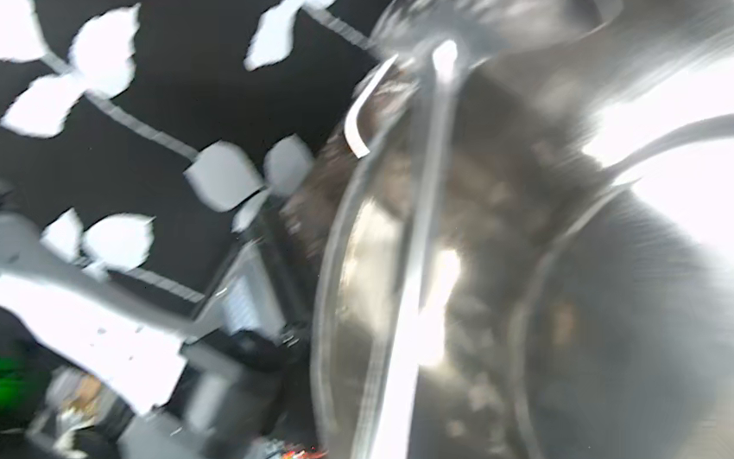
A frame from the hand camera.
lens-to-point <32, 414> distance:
25.3 cm.
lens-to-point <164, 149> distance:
66.4 cm.
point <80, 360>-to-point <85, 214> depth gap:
25.2 cm.
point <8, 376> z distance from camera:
25.2 cm.
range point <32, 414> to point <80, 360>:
17.0 cm.
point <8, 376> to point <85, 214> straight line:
45.4 cm.
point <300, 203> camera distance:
70.3 cm.
